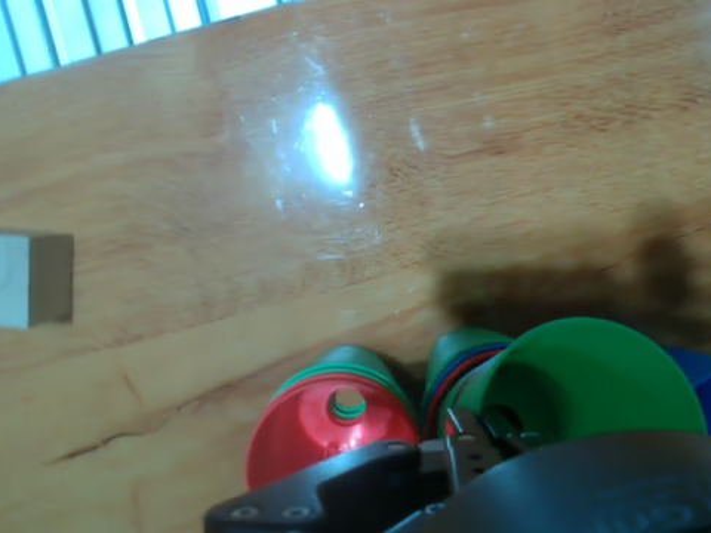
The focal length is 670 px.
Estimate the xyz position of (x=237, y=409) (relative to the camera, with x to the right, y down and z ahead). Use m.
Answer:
(-0.072, 0.087, 0.409)

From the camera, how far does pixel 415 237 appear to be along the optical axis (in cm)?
39.7

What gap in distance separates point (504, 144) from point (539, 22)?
71mm

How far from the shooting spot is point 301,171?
1.298ft

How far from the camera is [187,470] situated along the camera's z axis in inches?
16.24

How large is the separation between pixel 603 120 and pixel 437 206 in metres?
0.11

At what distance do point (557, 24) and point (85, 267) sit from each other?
12.23 inches

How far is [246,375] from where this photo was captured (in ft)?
1.33

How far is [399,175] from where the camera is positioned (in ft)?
1.29

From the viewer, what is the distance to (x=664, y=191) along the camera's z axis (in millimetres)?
391

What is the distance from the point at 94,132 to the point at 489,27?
0.24m

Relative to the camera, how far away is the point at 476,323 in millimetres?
401

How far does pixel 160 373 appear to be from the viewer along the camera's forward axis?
408 mm

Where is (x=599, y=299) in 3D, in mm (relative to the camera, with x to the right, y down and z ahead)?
(145, 20, 398)

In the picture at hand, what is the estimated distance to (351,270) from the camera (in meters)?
0.40

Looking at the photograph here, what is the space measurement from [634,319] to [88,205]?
1.089ft

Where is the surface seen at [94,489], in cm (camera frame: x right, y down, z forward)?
(-16.1, 13.7, 41.5)

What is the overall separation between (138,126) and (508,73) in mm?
218

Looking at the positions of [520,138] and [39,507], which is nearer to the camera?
[520,138]
